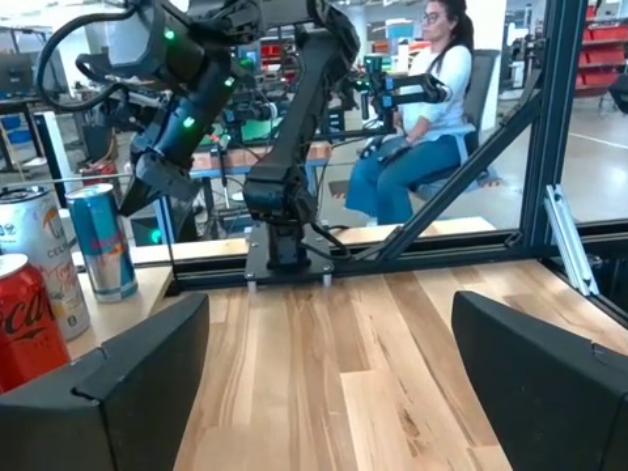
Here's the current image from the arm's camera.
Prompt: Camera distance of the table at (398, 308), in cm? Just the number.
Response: 53.9

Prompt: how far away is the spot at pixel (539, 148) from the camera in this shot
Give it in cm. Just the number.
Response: 57.6

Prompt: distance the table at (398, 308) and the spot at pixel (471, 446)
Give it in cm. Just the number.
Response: 21.1

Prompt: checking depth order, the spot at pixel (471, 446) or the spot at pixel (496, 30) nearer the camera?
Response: spot at pixel (471, 446)

